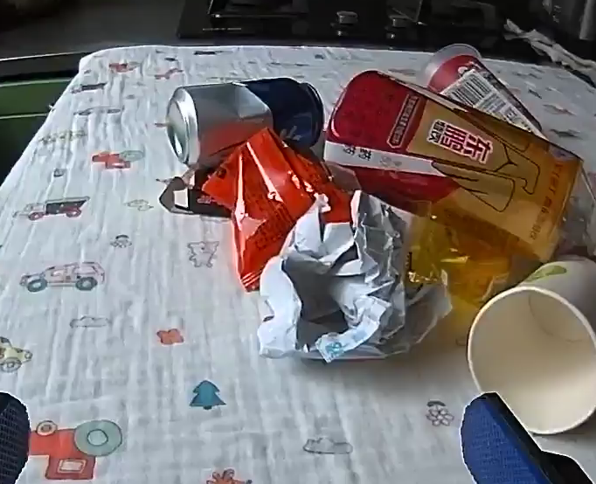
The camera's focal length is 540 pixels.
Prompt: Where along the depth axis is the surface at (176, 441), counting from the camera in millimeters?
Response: It's roughly 226 millimeters from the lens.

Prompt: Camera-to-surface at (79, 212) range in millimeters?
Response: About 376 millimeters.

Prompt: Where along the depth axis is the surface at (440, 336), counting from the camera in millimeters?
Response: Close to 295 millimeters.

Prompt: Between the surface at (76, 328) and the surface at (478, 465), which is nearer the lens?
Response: That would be the surface at (478, 465).

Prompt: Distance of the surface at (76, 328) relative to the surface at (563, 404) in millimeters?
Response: Somewhere around 261 millimeters.

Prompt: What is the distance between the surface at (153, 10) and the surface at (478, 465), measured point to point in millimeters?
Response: About 1199 millimeters, straight-line.

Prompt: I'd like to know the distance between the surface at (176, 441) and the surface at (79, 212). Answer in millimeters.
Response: Estimated: 215 millimeters.

